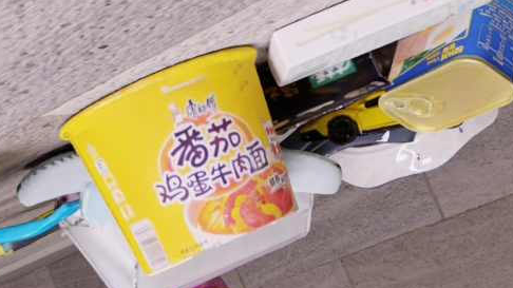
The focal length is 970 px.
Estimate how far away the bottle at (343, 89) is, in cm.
85.9
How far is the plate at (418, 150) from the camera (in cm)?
106.8
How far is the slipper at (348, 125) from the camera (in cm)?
97.0
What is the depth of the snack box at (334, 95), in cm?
73.7
